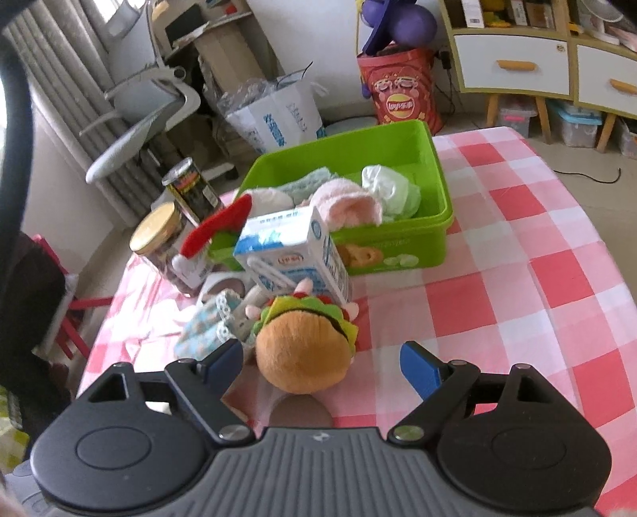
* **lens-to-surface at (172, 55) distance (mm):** 860
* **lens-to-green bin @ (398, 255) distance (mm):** 260
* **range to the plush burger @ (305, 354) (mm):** 187
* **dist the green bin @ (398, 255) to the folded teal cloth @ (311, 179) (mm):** 154
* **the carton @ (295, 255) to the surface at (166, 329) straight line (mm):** 257
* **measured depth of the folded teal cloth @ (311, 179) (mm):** 347
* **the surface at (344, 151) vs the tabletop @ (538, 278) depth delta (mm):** 169
